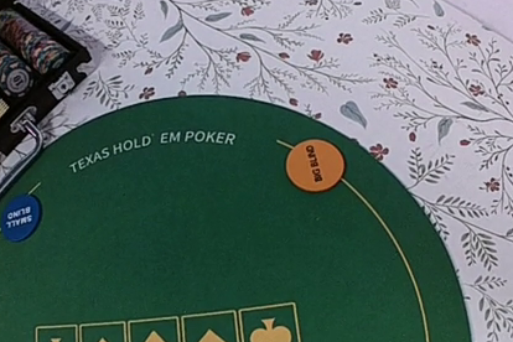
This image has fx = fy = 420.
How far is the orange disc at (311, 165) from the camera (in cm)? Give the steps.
Physical span ≈ 4.8 cm
Edge pixels: (286, 165), (343, 165)
Span in the image = 343 - 286 = 57 px
Distance = focal length * physical span / span in the image = 420 * 4.8 / 57 = 35.4 cm
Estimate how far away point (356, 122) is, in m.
0.373
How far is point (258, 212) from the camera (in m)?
0.342
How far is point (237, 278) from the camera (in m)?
0.322
